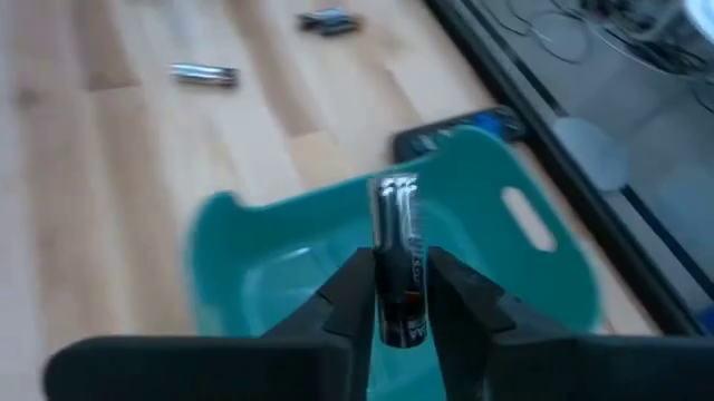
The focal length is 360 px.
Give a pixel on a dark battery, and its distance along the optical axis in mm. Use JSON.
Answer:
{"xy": [397, 262], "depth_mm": 95}

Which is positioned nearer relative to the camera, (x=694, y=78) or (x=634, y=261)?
(x=634, y=261)

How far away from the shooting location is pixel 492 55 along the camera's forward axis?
378 millimetres

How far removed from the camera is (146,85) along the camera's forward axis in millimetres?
293

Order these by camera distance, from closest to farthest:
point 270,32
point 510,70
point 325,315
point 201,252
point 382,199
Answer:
point 325,315, point 382,199, point 201,252, point 270,32, point 510,70

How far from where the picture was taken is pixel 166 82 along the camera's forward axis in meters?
0.30

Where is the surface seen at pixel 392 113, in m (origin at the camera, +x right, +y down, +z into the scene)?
(0.027, -0.084, 0.338)

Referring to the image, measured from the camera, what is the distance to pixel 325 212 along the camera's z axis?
0.24 metres

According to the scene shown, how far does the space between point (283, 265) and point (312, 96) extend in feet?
0.53

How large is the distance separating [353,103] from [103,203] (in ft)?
0.69

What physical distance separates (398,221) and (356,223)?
6.92 inches

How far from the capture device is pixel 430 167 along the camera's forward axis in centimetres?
25.6

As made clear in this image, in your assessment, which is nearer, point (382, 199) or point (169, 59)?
point (382, 199)

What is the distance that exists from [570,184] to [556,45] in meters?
2.26

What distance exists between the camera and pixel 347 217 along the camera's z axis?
0.26 meters

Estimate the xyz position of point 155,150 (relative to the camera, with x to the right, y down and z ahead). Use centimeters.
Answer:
(-15.5, -3.9, 26.8)

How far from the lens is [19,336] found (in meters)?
0.20

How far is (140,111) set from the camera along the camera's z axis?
11.05 inches
